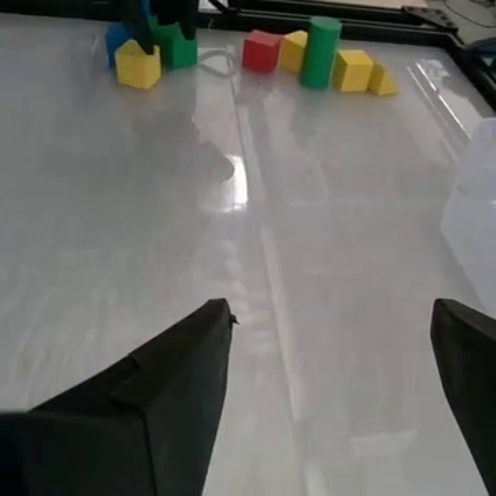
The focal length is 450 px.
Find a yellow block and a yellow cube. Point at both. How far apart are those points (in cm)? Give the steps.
Yellow block: pixel (354, 64), depth ≈ 45.5 cm
Yellow cube: pixel (139, 69), depth ≈ 40.7 cm
Offset across the image ≈ 20.5 cm
Depth offset = 45.5 − 40.7 = 4.8 cm
Distance = √(offset across the image² + depth offset²) = √(20.5² + 4.8²) = 21.1 cm
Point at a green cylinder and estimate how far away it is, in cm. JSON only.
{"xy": [323, 36], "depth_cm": 42.8}
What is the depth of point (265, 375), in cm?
24.5
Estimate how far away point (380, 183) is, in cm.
37.4
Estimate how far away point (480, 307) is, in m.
0.299
